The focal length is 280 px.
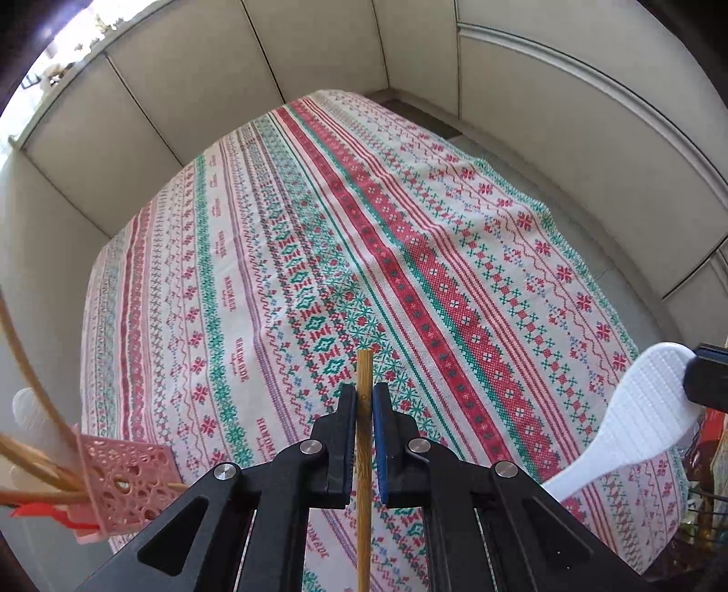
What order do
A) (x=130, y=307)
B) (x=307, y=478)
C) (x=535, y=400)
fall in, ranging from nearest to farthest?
(x=307, y=478)
(x=535, y=400)
(x=130, y=307)

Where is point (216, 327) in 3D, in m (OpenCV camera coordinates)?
(-0.135, 0.007, 0.229)

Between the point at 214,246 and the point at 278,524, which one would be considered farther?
the point at 214,246

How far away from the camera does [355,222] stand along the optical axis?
24.3cm

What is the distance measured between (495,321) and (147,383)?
12.89 inches

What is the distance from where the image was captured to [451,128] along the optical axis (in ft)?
2.508

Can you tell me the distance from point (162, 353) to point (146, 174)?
2.746 ft

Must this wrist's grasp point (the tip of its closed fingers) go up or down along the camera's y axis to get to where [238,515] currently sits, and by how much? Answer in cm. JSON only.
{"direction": "down", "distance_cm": 1.8}

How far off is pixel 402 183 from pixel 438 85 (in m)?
0.710

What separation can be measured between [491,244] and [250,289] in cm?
21.1

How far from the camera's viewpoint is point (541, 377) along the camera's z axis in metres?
0.164

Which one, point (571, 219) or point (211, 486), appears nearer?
point (211, 486)

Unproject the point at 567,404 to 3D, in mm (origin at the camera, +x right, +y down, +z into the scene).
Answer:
(141, 59, 153)

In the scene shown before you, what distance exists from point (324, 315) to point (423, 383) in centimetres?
8.7

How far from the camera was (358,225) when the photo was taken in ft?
0.791

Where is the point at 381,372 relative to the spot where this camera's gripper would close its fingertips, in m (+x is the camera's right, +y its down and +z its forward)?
(0.010, 0.000, 0.055)

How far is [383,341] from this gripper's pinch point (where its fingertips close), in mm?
67

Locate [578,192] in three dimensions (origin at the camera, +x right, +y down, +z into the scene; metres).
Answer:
(0.495, -0.295, 0.462)

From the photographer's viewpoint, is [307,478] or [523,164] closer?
[307,478]

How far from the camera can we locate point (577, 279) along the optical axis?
0.181m

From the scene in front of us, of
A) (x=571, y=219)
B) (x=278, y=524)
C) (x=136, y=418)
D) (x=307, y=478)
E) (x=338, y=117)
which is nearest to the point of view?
(x=278, y=524)

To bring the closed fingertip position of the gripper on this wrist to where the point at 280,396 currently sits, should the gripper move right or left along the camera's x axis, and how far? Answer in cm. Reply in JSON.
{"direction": "left", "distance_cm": 6.2}

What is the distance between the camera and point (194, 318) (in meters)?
0.239

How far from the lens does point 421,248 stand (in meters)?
0.210

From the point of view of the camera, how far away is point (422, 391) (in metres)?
0.176

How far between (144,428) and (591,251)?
0.886m

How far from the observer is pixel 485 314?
7.37 inches
